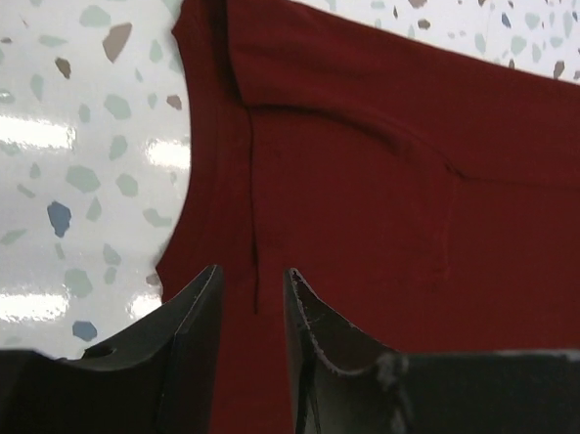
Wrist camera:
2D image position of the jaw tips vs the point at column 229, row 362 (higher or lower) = higher
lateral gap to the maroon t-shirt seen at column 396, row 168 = right 4.4 inches
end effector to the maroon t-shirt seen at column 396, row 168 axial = 6.2 inches
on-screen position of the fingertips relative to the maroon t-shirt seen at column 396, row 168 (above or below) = below
